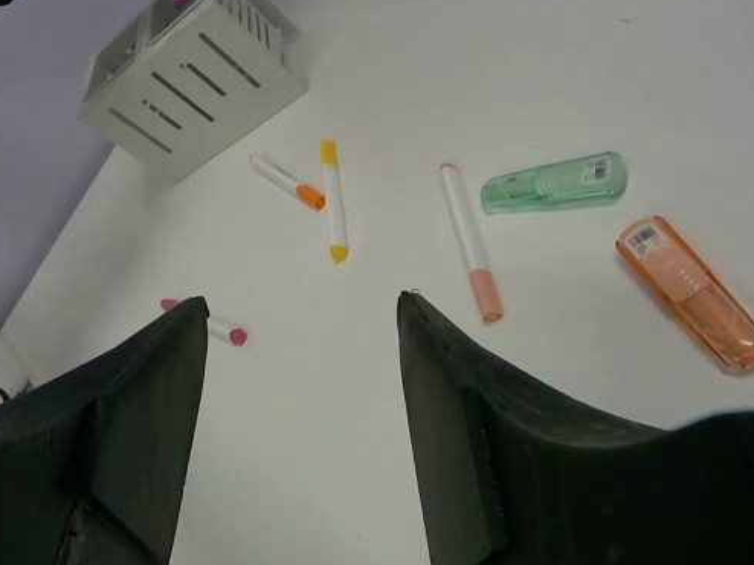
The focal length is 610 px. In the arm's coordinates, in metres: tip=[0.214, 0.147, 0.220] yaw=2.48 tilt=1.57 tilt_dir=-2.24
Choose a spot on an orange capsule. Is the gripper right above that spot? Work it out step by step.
Orange capsule: pixel (692, 292)
Spot straight below the gripper: (582, 498)
Offset right in the image ≈ 0.077 m
Offset up in the image ≈ 0.073 m
Image right, in the arm's axes = (cos(yaw), sin(yaw)) = (cos(2.48), sin(2.48)) = (-0.789, 0.614)
Image up, in the arm's axes = (-sin(yaw), cos(yaw)) = (-0.614, -0.789)
Move = offset right * image right + offset up * image up = 0.077 * (-0.789, 0.614) + 0.073 * (-0.614, -0.789) = (-0.106, -0.010) m
Goal = tip + move = (0.214, 0.147) + (-0.106, -0.010) = (0.108, 0.137) m
Distance to move = sqrt((-0.106)^2 + (-0.010)^2) = 0.106 m
Lined up (within 0.02 m)? 0.106 >= 0.02, so no
